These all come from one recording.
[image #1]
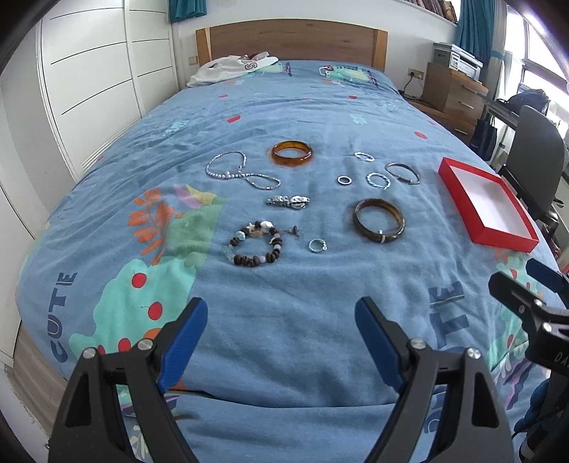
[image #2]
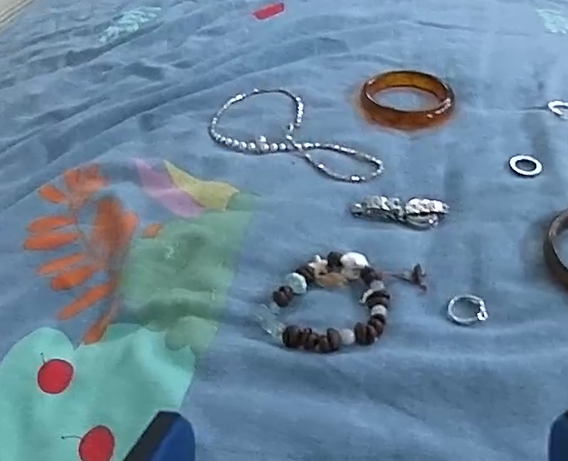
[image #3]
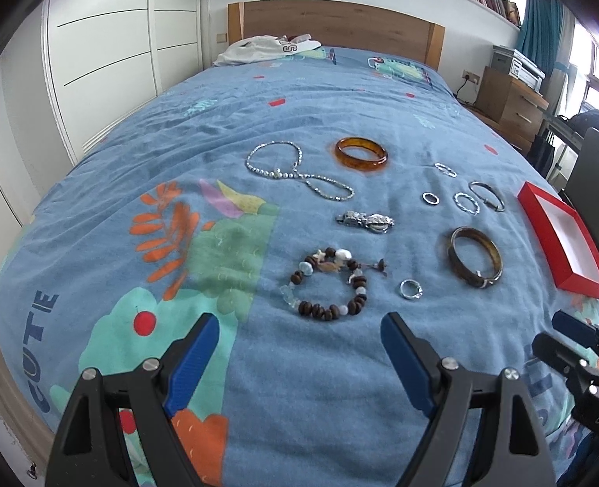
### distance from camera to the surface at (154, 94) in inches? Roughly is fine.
40 in

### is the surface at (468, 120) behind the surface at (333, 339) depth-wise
Yes

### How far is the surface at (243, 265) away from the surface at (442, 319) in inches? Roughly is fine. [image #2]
4 in

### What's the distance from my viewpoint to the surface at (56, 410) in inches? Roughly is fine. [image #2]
10 in

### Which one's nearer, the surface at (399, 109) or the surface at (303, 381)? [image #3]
The surface at (303, 381)

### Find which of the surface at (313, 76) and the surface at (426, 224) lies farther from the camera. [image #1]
The surface at (313, 76)

